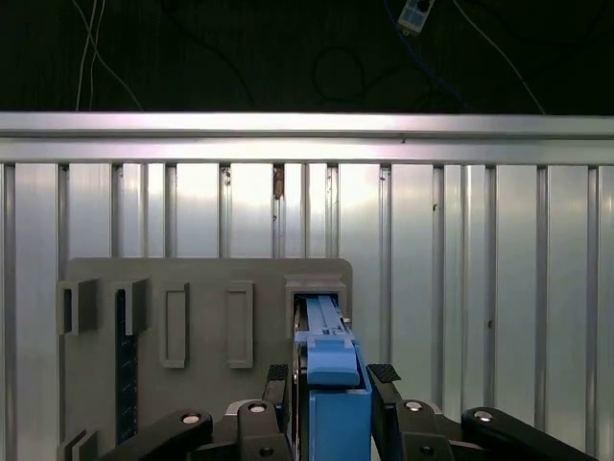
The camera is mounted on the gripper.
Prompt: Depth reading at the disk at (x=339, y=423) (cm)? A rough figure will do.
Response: 12 cm

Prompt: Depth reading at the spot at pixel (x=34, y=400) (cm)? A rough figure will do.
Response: 28 cm

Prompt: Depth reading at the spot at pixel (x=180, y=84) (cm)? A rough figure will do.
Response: 110 cm

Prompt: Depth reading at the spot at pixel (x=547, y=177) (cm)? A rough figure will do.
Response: 29 cm

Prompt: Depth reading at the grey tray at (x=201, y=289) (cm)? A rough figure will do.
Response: 27 cm

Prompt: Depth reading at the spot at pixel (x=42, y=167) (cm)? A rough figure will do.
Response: 28 cm

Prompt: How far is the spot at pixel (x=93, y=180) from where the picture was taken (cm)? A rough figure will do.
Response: 28 cm

